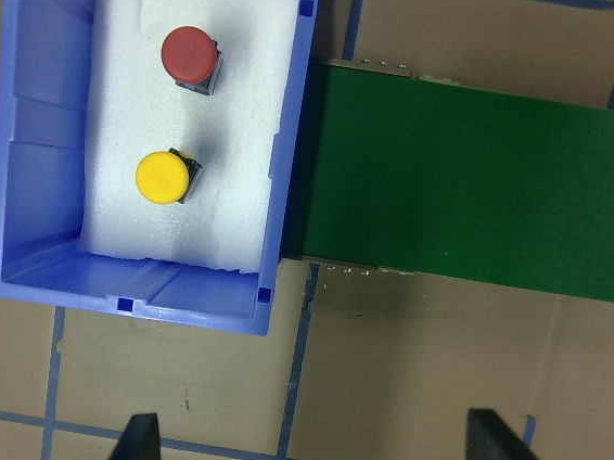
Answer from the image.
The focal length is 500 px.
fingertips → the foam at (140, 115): 34.0 cm.
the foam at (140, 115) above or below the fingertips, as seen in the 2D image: Above.
